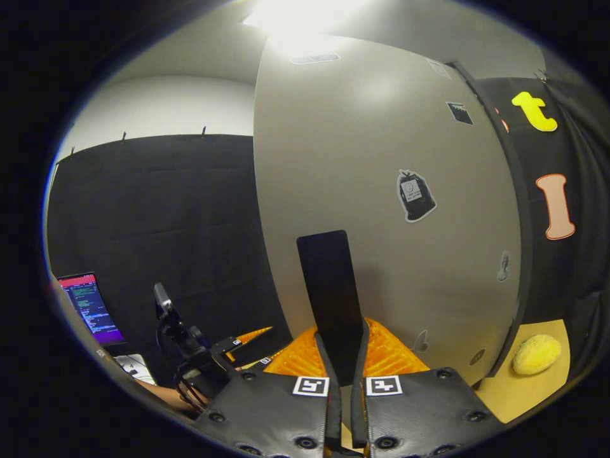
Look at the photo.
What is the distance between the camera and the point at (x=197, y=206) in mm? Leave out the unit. 887
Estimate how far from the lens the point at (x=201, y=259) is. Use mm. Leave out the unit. 847
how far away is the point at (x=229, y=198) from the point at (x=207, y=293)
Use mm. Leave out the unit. 525
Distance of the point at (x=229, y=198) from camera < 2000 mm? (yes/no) yes
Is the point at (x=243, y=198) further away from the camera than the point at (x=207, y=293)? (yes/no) yes
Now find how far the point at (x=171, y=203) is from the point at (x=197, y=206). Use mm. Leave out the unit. 141
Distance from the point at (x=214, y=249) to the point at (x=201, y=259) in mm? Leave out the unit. 83
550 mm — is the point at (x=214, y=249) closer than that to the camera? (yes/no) no
